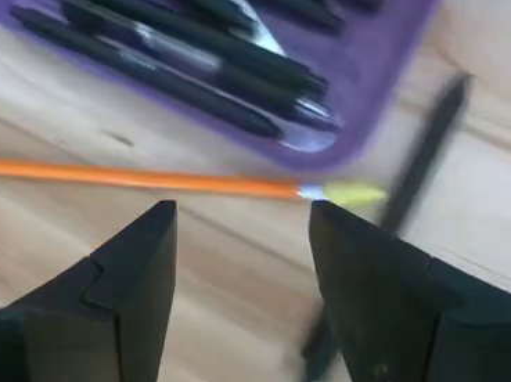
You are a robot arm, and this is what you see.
- Which direction, left or right, would you tug the orange pencil at <346, 193> to get it farther from the middle of the image?
- right
- If a marble started at the orange pencil at <346, 193> and rolled straight toward the right edge of the photo, would it cross the photo's centre line?
- no
